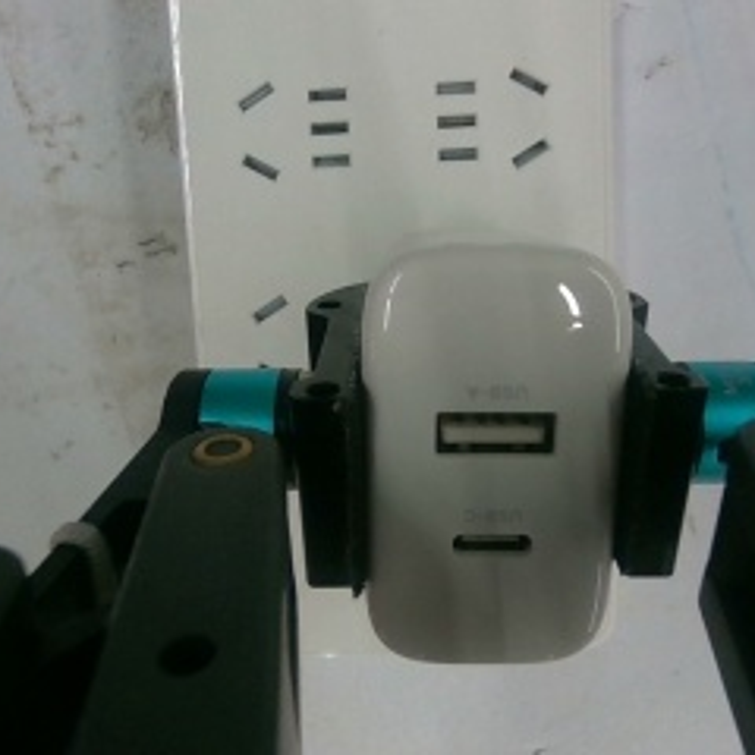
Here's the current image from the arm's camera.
Question: Would turning the camera to the right make the white plug adapter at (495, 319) drift toward the edge of the frame?
Answer: no

Question: If the power strip were put where the white plug adapter is and the white plug adapter where the power strip is, would the white plug adapter be moving away from the camera?
Answer: yes

Question: Stretching a string straight from the camera to each, which of the power strip or the white plug adapter needs more string?
Answer: the power strip

Question: Suppose the white plug adapter gets nudged to the left in the picture; would it end up more centred?
Answer: yes

